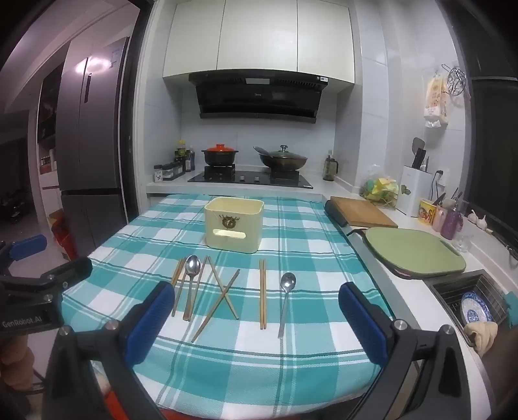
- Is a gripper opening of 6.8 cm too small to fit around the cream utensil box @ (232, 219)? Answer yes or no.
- yes
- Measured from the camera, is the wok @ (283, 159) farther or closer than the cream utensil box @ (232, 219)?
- farther
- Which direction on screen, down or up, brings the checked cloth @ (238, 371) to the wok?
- up
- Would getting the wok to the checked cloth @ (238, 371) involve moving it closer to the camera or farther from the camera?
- closer
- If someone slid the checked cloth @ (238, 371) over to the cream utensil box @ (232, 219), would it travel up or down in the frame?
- up
